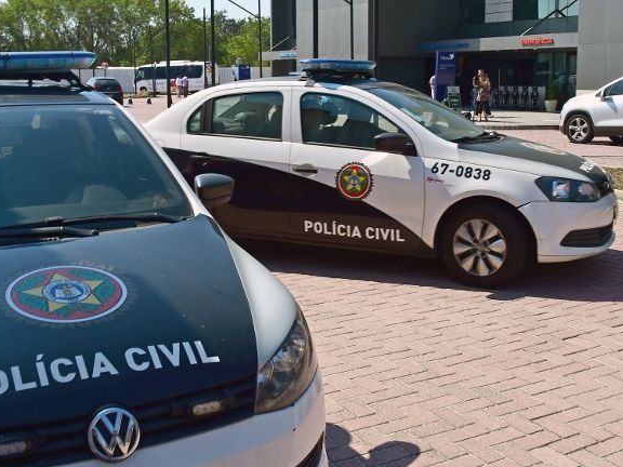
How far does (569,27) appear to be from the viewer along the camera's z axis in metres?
34.0

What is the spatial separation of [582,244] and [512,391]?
7.97ft

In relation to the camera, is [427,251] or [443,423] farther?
[427,251]

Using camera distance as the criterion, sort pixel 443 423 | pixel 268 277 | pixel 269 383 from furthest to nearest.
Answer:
pixel 443 423
pixel 268 277
pixel 269 383

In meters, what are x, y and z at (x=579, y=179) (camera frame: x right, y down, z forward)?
(2.09, -0.42, 6.83)

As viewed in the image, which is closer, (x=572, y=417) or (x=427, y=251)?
(x=572, y=417)

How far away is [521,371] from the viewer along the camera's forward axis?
5.13 meters

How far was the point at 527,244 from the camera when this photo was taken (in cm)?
682

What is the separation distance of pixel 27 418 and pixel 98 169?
1.79 m

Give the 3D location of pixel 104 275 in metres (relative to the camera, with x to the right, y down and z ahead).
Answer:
(-0.70, 0.14, 2.94)

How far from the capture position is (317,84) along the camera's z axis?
7595 mm

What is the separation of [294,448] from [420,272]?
16.2ft

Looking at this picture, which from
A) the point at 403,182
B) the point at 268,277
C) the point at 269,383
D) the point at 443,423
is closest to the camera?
the point at 269,383

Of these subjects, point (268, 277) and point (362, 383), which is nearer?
point (268, 277)

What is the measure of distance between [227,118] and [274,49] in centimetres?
4488

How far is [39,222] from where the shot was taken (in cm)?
345

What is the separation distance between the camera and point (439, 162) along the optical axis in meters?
6.98

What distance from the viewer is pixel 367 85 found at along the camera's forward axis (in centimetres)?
761

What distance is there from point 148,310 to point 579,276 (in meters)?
5.39

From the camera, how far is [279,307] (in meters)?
3.08

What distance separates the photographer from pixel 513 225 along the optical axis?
679 centimetres

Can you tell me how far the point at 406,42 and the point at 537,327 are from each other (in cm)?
3559

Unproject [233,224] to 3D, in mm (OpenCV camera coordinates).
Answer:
(-704, -83, 7800)
